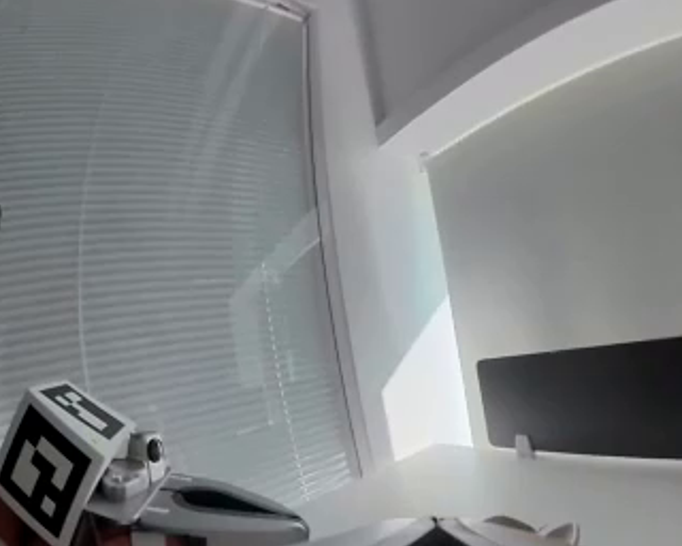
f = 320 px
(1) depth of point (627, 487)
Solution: approximately 0.312 m
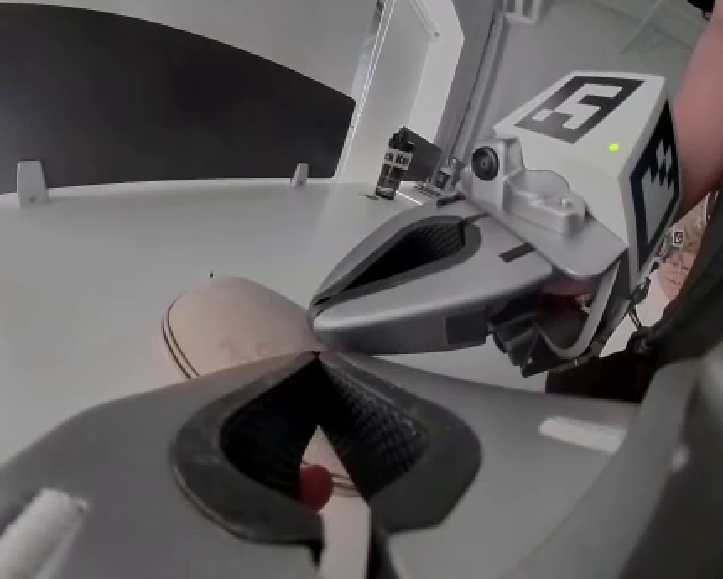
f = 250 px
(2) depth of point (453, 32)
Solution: approximately 1.065 m
